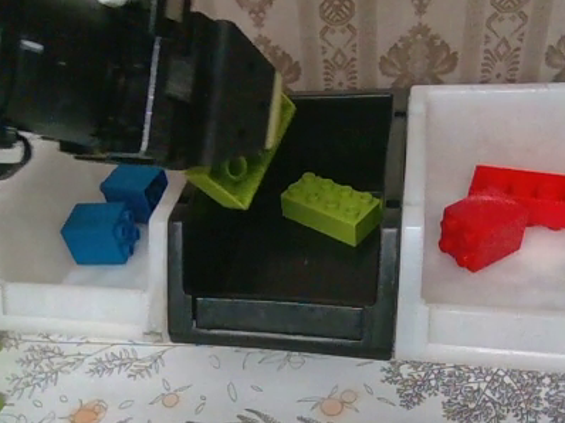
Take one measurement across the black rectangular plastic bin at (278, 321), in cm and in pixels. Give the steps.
Actual span ≈ 11.9 cm
Edge pixels: (173, 211), (399, 224)
Apparent span = √((399 − 173)² + (224 − 211)²) = 226 px
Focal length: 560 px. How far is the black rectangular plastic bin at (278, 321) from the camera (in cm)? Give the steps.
Distance from the camera = focal length × actual span ÷ apparent span = 560 × 11.9 ÷ 226 = 29.5 cm
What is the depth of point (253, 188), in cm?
27.3
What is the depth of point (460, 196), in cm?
38.3
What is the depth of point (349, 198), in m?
0.377
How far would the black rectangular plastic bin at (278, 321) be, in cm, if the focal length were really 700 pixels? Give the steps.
Distance from the camera = focal length × actual span ÷ apparent span = 700 × 11.9 ÷ 226 = 36.9 cm
